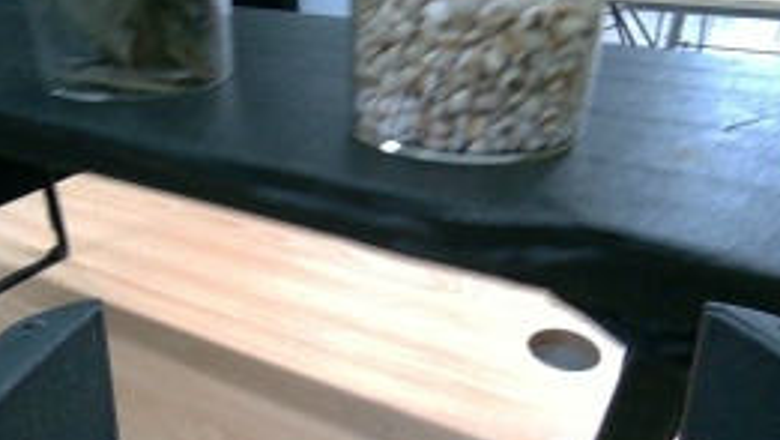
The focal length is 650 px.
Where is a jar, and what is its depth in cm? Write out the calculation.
Position in the image: (479, 4)
Edges: (354, 49), (596, 49)
Size in pixels = 596 − 354 = 242 px
True size ≈ 6.0 cm
Distance = focal length × true size ÷ size in pixels = 650 × 6.0 ÷ 242 = 16.1 cm
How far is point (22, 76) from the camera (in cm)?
23.5
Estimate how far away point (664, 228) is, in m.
0.130
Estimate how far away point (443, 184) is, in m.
0.152
